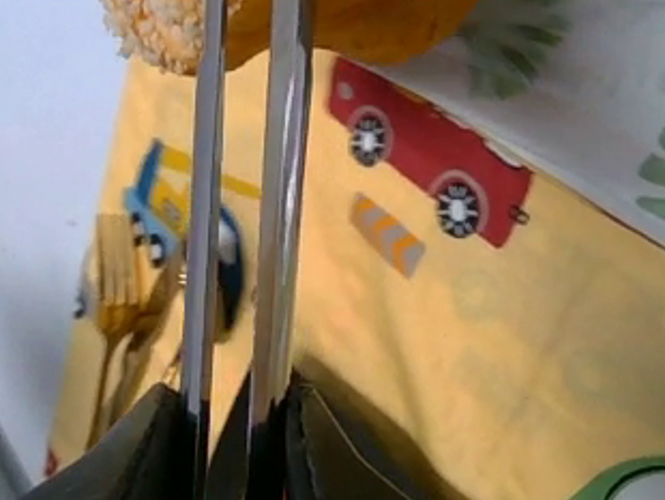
In this image, is point (x=286, y=3) over 7 centimeters away from the camera?
a. Yes b. No
a
Give an estimate of the distance between point (x=11, y=297) and point (x=318, y=129).
a. 65.9 centimeters b. 35.6 centimeters
b
What's the range from the camera to point (x=412, y=91)?
a. 122.5 centimeters b. 15.1 centimeters c. 61.0 centimeters d. 30.4 centimeters
d
Is the distance from the camera to point (x=425, y=43) smaller than the distance from the camera to point (x=99, y=361)?
a. Yes b. No
a
depth from camera for point (x=16, y=104)
a. 117.3 centimeters b. 28.4 centimeters c. 57.7 centimeters
c
Is it the case that point (x=11, y=297) is closer to the camera than point (x=318, y=129)?
a. No b. Yes
a
